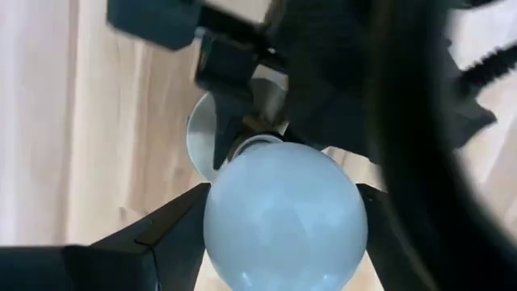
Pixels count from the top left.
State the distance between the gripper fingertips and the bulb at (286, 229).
32 mm
